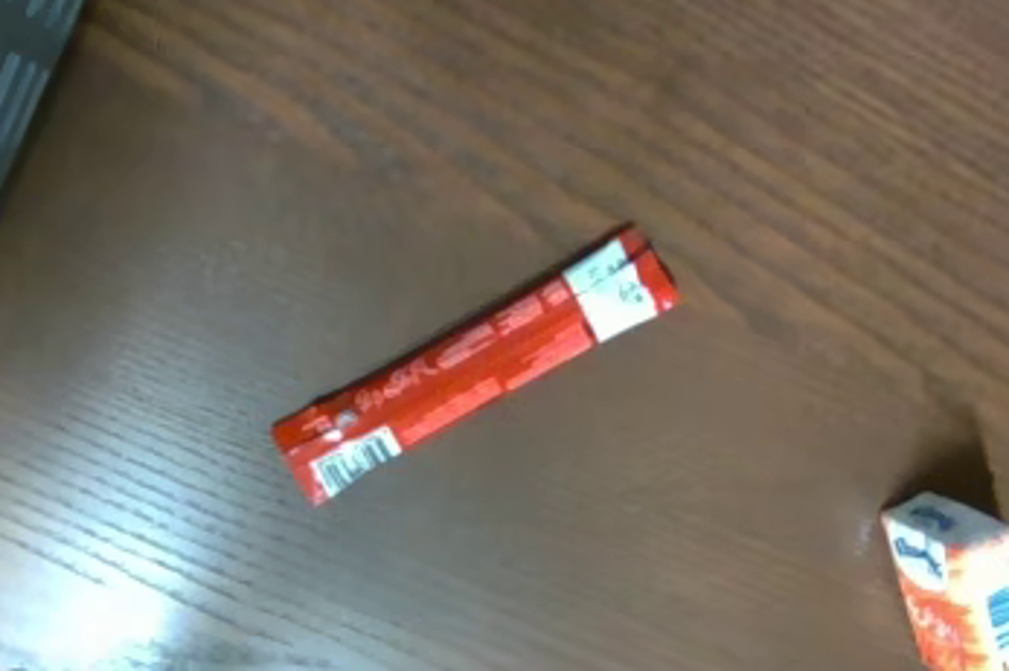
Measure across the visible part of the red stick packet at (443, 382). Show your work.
True span ~ 15.6 cm
Opposite edges: (292, 467), (658, 263)
Apparent span = sqrt((658 - 292)**2 + (467 - 263)**2) = 419 px
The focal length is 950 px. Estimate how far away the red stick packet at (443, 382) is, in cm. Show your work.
Distance from the camera = focal length * true span / apparent span = 950 * 15.6 / 419 = 35.4 cm
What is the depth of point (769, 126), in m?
0.356
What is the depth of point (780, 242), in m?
0.364
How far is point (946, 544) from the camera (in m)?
0.346
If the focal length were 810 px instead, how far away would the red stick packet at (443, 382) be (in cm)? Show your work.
Distance from the camera = focal length * true span / apparent span = 810 * 15.6 / 419 = 30.2 cm
